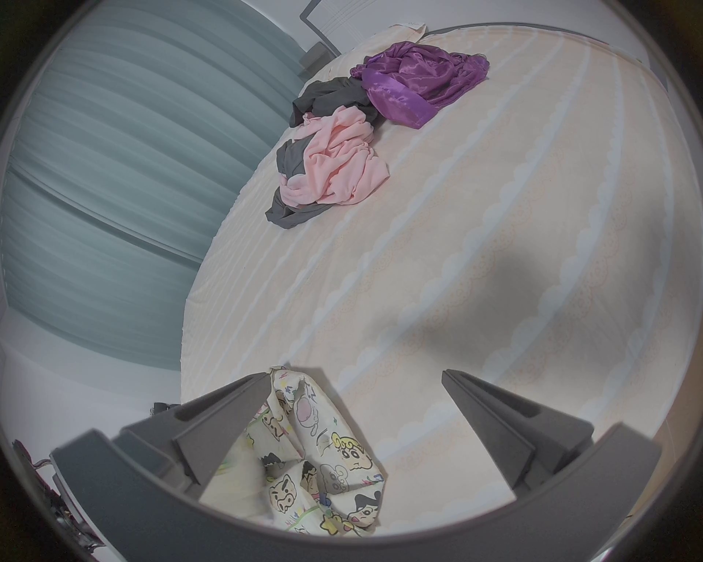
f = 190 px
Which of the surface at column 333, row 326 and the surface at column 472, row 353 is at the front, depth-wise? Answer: The surface at column 472, row 353.
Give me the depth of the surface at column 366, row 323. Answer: 7.2 inches.
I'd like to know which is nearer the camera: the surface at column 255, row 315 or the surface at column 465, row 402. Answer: The surface at column 465, row 402.
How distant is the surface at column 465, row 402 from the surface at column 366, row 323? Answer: 4.9 inches.
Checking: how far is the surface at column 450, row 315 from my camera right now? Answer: 5.4 inches.
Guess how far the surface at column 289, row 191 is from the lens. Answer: 12.4 inches.
